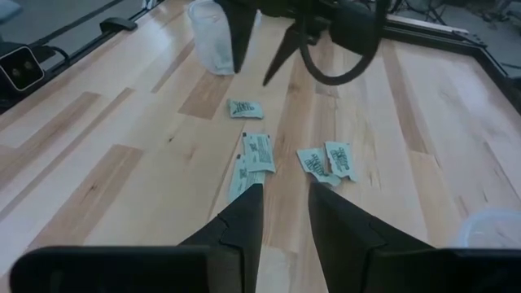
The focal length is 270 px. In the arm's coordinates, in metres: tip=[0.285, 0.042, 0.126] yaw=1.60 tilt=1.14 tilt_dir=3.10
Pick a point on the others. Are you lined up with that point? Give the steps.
Others: pixel (243, 107)
Going straight down, the gripper lands: below the picture
Gap right in the picture ≈ -0.016 m
Gap up in the picture ≈ 0.232 m
Picture right, in the arm's axes = (cos(yaw), sin(yaw)) = (cos(1.60), sin(1.60)) = (-0.029, 1.000)
Picture up, in the arm's axes = (-sin(yaw), cos(yaw)) = (-1.000, -0.029)
Move = gap right × picture right + gap up × picture up = -0.016 × (-0.029, 1.000) + 0.232 × (-1.000, -0.029) = (-0.232, -0.023) m
New position = tip + move = (0.285, 0.042) + (-0.232, -0.023) = (0.053, 0.019) m
Length of the move = √((-0.232)² + (-0.023)²) = 0.233 m
Lined up (within 0.02 m)? 0.233 ≥ 0.02, so no
